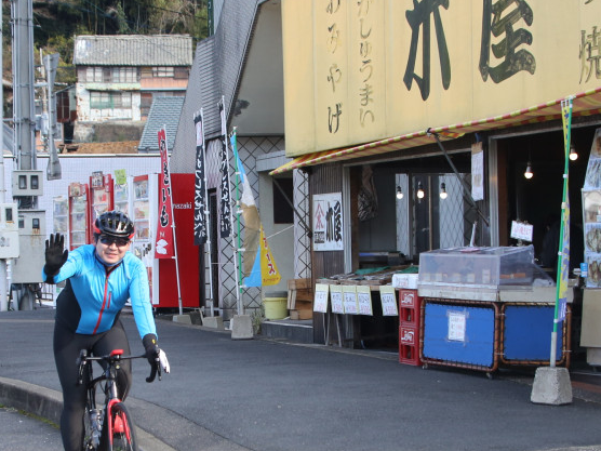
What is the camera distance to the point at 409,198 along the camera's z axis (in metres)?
18.4

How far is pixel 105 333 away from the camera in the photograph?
6674 millimetres

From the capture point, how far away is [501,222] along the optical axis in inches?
499

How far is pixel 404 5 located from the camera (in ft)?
44.7

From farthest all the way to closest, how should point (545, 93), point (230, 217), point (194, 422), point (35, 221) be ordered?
1. point (35, 221)
2. point (230, 217)
3. point (545, 93)
4. point (194, 422)

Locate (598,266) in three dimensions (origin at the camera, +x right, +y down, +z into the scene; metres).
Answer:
(2.85, 0.40, 11.07)

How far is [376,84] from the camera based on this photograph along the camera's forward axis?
46.6ft

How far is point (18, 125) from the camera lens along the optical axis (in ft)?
64.0

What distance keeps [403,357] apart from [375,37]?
161 inches

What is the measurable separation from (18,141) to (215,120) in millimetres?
3423

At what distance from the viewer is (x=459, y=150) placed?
13572 millimetres

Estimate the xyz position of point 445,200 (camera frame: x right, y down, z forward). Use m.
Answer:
(2.19, -0.37, 17.36)

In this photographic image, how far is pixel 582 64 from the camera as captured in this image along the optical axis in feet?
35.6

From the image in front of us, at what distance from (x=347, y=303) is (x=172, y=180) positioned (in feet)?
21.2

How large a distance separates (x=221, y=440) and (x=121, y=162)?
30.4 metres

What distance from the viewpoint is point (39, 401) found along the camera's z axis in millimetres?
10253

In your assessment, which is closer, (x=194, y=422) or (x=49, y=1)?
(x=194, y=422)

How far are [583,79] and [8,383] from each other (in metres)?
6.23

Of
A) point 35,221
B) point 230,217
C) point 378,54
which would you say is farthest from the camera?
point 35,221

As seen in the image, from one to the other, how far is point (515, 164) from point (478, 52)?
168 cm

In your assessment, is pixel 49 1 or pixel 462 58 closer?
pixel 462 58

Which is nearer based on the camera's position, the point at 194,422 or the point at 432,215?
the point at 194,422

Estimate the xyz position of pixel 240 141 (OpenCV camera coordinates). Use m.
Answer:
(-1.03, -1.44, 19.59)
